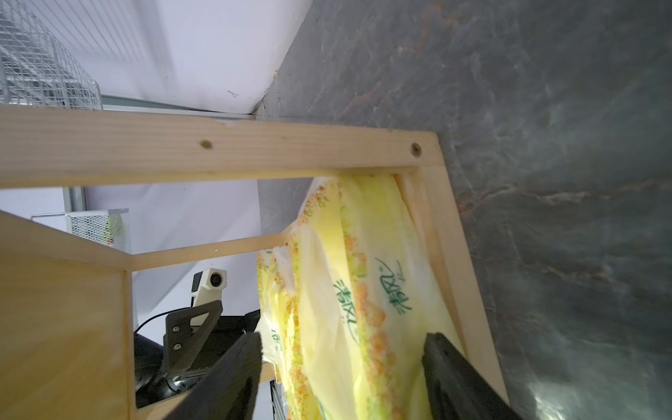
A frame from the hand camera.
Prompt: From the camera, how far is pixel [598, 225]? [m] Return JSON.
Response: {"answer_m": 0.081}

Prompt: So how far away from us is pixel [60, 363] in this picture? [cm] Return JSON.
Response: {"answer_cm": 18.4}

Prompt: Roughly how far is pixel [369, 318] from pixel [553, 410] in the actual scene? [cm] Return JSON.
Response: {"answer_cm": 8.1}

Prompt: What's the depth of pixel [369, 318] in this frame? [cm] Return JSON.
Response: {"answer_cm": 9.5}

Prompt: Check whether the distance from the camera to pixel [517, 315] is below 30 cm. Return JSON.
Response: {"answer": true}

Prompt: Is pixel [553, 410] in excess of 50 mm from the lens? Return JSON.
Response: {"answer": true}

